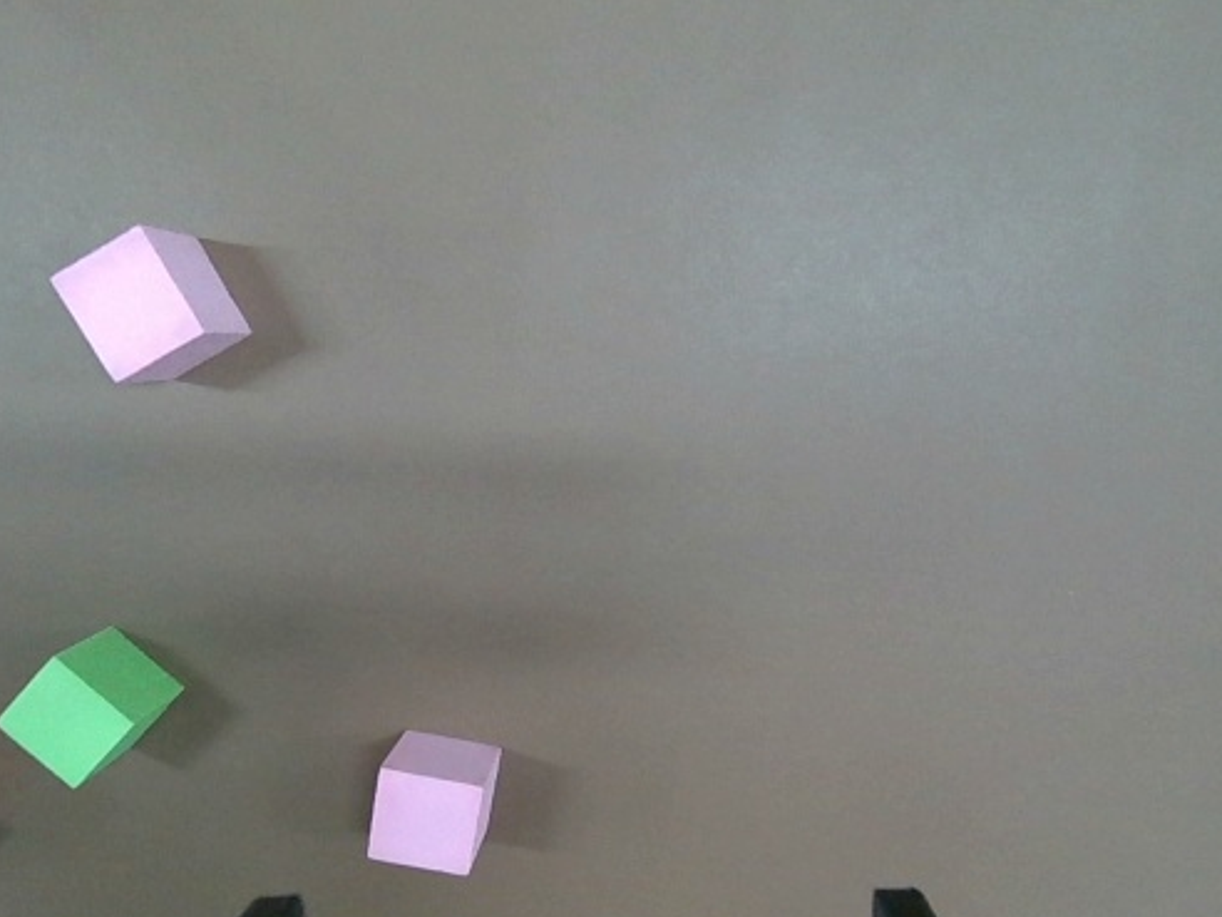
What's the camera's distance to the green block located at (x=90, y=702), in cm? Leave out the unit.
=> 54.8
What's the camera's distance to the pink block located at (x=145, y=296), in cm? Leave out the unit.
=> 50.1
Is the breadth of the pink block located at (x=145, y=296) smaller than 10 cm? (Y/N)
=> Y
